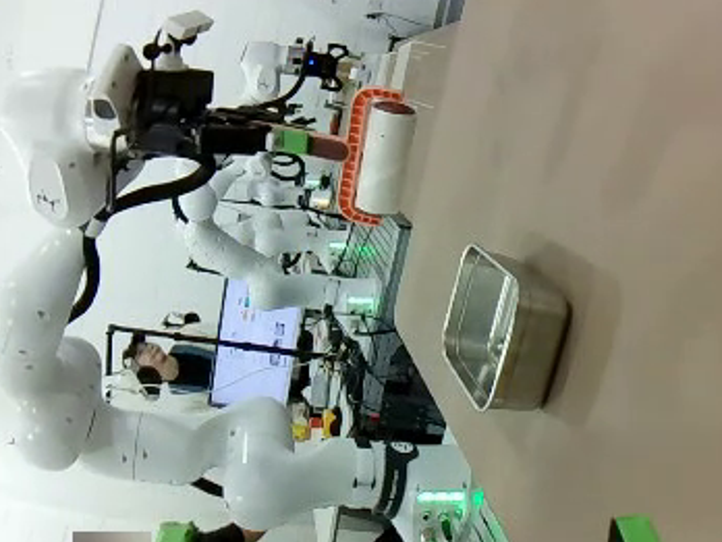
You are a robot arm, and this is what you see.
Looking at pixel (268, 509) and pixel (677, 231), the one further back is pixel (268, 509).
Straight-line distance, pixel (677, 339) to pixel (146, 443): 32.6 inches.
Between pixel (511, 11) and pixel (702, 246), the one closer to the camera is pixel (702, 246).
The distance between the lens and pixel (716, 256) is 17.5 inches.
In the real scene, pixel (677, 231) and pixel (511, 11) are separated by 22.4 inches, point to point.
